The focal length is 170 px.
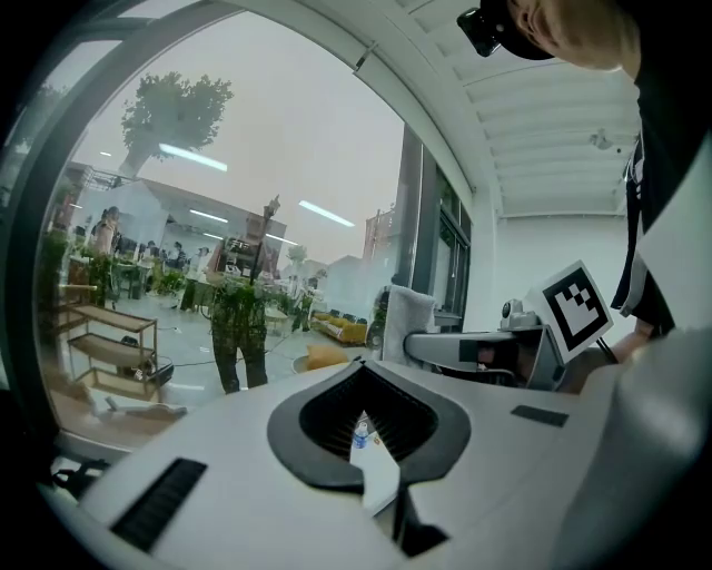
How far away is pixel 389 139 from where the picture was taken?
108.7cm

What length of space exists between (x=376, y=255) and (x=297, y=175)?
0.636m

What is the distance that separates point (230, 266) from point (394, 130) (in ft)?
5.116

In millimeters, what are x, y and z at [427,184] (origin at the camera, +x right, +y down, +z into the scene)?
(484, -685, 1023)

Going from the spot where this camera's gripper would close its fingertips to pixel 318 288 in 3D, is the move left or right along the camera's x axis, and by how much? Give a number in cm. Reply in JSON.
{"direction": "left", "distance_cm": 20.2}

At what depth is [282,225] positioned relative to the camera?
0.717 meters

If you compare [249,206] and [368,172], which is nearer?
[249,206]

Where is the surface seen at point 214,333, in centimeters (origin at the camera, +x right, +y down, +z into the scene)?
(-53.5, 18.9, 49.8)

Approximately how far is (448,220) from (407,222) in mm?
384

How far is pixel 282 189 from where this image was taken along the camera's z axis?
696mm

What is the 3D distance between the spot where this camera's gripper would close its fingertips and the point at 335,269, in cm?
78.4

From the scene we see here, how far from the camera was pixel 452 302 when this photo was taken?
57.26 inches

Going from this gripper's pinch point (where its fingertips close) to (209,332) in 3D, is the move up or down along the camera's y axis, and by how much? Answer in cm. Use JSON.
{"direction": "down", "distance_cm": 13.1}

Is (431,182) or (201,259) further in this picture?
(431,182)

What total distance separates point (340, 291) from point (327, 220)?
1.253 feet

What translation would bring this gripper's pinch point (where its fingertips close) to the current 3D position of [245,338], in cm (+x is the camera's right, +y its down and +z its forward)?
(-45.1, 16.9, 46.0)

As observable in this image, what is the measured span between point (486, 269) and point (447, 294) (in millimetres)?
531

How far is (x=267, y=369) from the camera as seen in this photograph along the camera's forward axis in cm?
63.1

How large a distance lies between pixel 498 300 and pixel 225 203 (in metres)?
2.967

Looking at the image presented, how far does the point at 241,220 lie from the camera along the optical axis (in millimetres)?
604

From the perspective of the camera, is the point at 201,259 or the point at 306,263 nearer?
the point at 201,259

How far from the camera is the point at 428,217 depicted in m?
0.982

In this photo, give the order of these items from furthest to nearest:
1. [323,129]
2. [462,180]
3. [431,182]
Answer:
[462,180] → [431,182] → [323,129]

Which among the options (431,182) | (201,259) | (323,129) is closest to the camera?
(201,259)

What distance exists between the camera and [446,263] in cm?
133.5

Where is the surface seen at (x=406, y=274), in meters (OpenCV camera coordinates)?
(0.300, -0.051, 1.016)

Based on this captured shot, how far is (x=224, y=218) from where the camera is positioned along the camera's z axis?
1.826 ft
